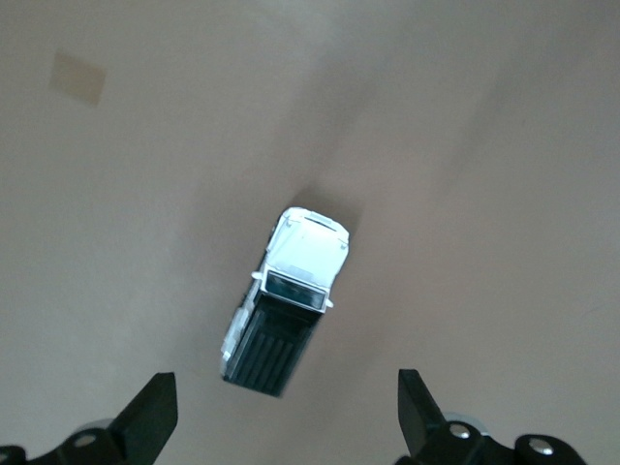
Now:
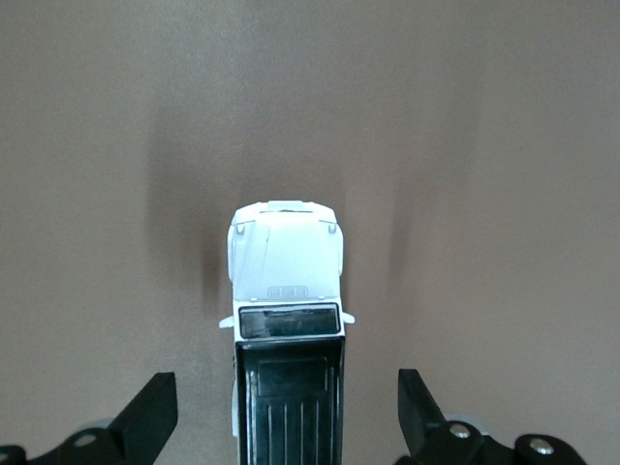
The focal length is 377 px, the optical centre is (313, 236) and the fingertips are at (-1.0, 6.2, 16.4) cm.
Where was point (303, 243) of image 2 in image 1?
[323, 248]
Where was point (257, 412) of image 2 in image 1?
[254, 333]
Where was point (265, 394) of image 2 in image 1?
[264, 327]
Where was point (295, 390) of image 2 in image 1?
[282, 332]
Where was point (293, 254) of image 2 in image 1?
[314, 252]
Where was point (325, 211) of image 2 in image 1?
[344, 233]
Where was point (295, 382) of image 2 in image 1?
[284, 327]
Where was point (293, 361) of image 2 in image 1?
[288, 315]
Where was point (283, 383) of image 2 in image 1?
[277, 324]
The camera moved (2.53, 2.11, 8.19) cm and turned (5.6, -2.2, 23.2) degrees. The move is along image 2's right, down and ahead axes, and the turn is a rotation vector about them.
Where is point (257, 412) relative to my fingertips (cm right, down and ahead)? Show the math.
Same point in image 1: (254, 333)
Lens distortion: small
With the camera's turn undone = (254, 333) rotated by (-5.6, 2.2, -23.2) degrees = (318, 385)
Shift in x = 318 - 257 = 61 px
Pixels from centre = 318 - 313 = 5 px
Depth = (focal length × move right - pixels from centre × move ahead) / shift = (377 × 2.53 - 5 × 8.19) / 61 = (953.81 - 40.95) / 61 = 912.86 / 61 = 15.0 cm
Right of the camera = (x - centre x) × depth / focal length = (257 - 313) × 15.0 / 377 = -2.2 cm
Down from the camera = (y - centre y) × depth / focal length = (412 - 236) × 15.0 / 377 = 7.0 cm
From the fingertips = (right, down, depth) - fingertips = (-2.2, 7.0, 15.0) - (-1.0, 6.2, 16.4) = (-1.2, 0.8, -1.4) cm
Would closing now pinch that exact spot? yes
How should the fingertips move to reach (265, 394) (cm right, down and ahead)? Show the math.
Same point in image 1: (264, 327)
Lens distortion: small
With the camera's turn undone = (264, 327) rotated by (-5.6, 2.2, -23.2) degrees = (325, 375)
Shift in x = 325 - 265 = 60 px
Pixels from centre = 325 - 313 = 12 px
Depth = (focal length × move right - pixels from centre × move ahead) / shift = (377 × 2.53 - 12 × 8.19) / 60 = (953.81 - 98.28) / 60 = 855.53 / 60 = 14.3 cm
Right of the camera = (x - centre x) × depth / focal length = (265 - 313) × 14.3 / 377 = -1.8 cm
Down from the camera = (y - centre y) × depth / focal length = (394 - 236) × 14.3 / 377 = 6.0 cm
From the fingertips = (right, down, depth) - fingertips = (-1.8, 6.0, 14.3) - (-1.0, 6.2, 16.4) = (-0.8, -0.2, -2.1) cm
Would closing now pinch that exact spot? yes
